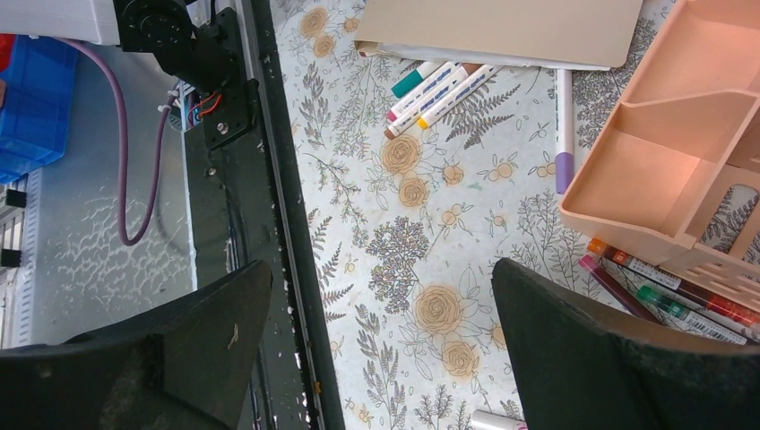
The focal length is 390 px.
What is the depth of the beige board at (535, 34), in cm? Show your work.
Real size ≈ 23.3 cm
Edges: (357, 34), (632, 34)
Size in the image = 632 - 357 = 275 px
Distance = focal length * real size / size in the image = 390 * 23.3 / 275 = 33.0 cm
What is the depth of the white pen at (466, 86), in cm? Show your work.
Real size ≈ 8.2 cm
Edges: (419, 126), (493, 65)
Size in the image = sqrt((493 - 419)^2 + (126 - 65)^2) = 96 px
Distance = focal length * real size / size in the image = 390 * 8.2 / 96 = 33.3 cm
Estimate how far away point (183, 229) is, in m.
0.470
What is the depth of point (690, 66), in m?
0.258
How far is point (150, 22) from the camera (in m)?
0.373
